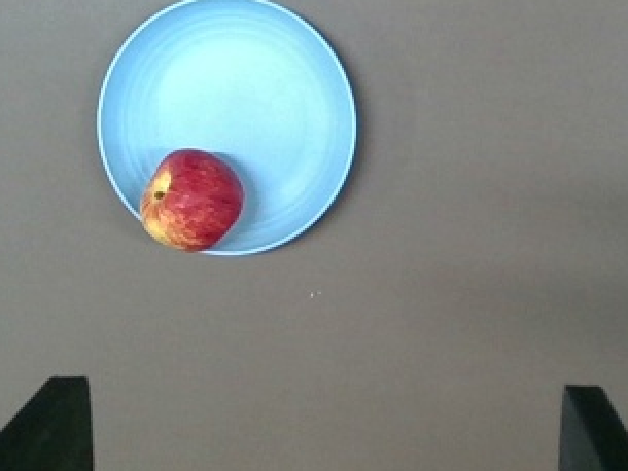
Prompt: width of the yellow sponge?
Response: Not found

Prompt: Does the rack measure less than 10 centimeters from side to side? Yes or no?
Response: Rack not visible

